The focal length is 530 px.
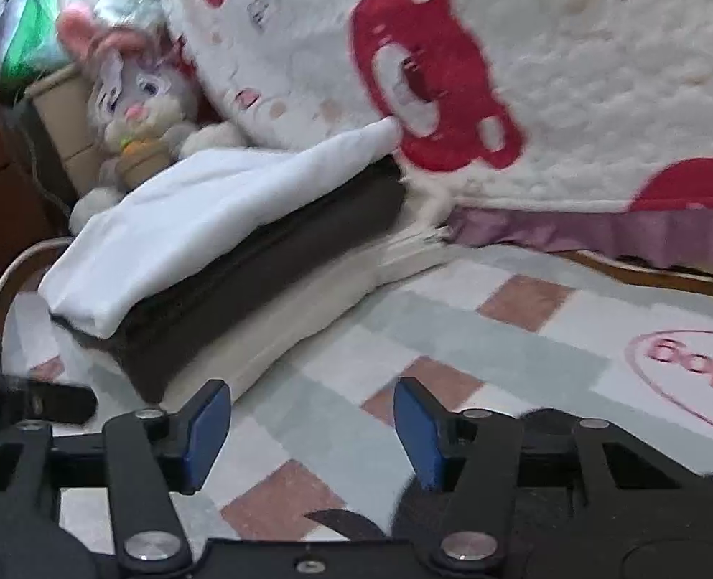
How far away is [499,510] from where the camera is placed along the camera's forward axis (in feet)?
0.22

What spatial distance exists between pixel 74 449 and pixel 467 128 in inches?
19.23

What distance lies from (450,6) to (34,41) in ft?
2.41

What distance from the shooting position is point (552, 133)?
0.42 m

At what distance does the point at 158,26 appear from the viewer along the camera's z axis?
833 millimetres

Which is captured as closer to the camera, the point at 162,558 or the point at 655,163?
the point at 162,558

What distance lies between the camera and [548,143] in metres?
0.43

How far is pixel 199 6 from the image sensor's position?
828mm

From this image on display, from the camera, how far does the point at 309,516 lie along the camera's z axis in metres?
0.35

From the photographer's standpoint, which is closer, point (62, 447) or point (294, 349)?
point (62, 447)

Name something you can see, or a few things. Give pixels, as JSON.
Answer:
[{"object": "white garment", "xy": [203, 226]}]

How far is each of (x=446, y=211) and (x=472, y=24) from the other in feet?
0.66

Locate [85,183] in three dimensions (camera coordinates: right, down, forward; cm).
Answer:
(-49.4, -19.3, 88.2)

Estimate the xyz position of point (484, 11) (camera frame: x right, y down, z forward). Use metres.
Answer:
(0.112, -0.233, 0.403)

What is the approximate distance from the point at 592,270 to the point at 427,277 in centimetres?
16.6

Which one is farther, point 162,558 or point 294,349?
point 294,349

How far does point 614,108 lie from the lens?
0.36 m

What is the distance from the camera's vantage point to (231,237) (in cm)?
42.7
